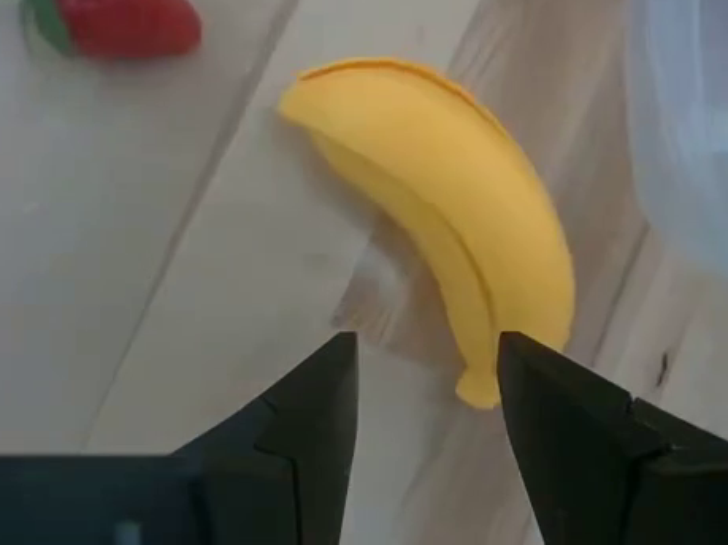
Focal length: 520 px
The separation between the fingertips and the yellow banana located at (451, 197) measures 3 centimeters.
